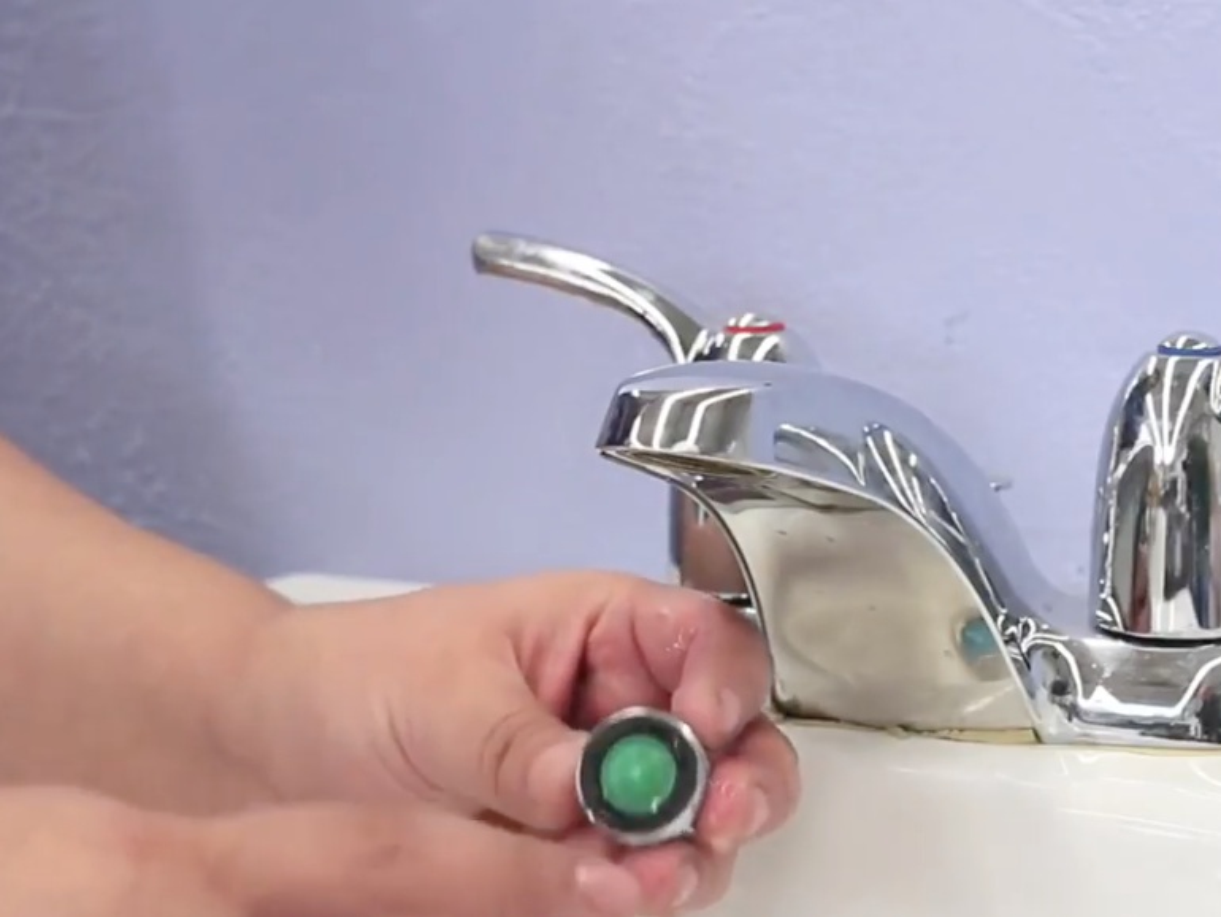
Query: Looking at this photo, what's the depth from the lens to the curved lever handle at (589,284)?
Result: Roughly 513 mm.
